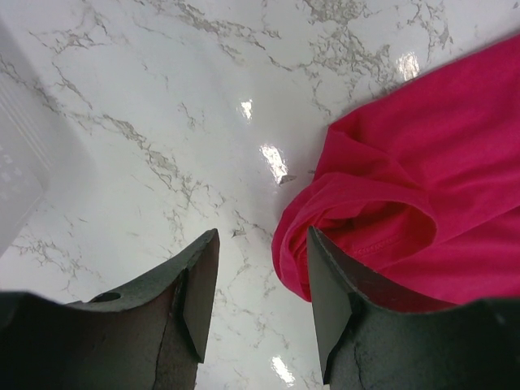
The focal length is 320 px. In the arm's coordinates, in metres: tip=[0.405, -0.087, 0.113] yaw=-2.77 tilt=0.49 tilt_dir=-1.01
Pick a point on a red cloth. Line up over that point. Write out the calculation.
Red cloth: at (414, 190)
Where the gripper would land: (276, 170)
Offset right in the image ≈ 0.093 m
Offset up in the image ≈ -0.003 m
Image right, in the arm's axes = (cos(yaw), sin(yaw)) = (cos(-2.77), sin(-2.77)) = (-0.932, -0.363)
Image up, in the arm's axes = (-sin(yaw), cos(yaw)) = (0.363, -0.932)
Move = offset right × image right + offset up × image up = 0.093 × (-0.932, -0.363) + (-0.003) × (0.363, -0.932) = (-0.088, -0.031) m
Goal = tip + move = (0.405, -0.087) + (-0.088, -0.031) = (0.317, -0.118) m
Distance to move = √((-0.088)² + (-0.031)²) = 0.093 m
Lined up before moving (within 0.02 m)? 0.093 ≥ 0.02, so no
